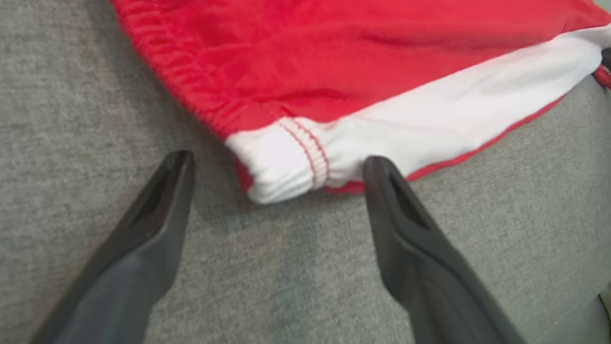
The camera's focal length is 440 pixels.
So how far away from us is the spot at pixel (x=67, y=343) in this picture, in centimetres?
6.1 cm
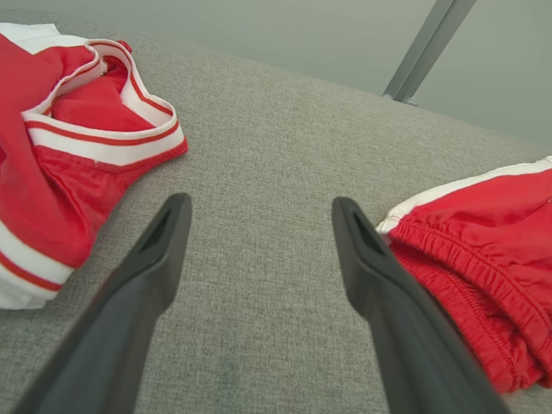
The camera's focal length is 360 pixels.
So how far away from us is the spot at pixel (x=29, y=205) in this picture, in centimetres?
11.5 cm
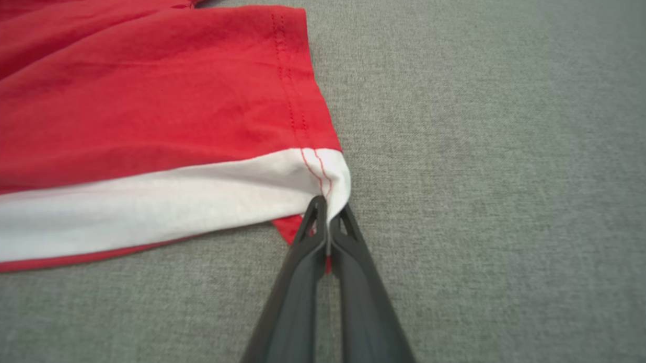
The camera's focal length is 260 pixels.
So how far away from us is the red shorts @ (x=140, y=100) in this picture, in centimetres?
12.4 cm
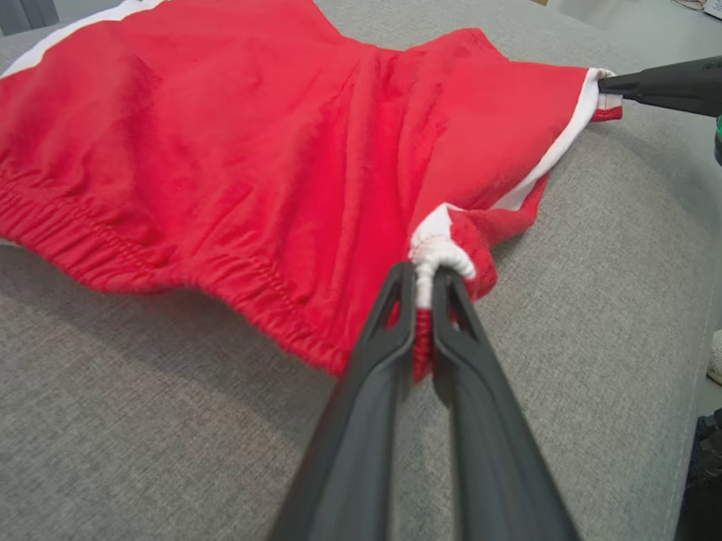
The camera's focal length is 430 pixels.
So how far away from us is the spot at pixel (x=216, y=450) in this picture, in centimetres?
12.4 cm
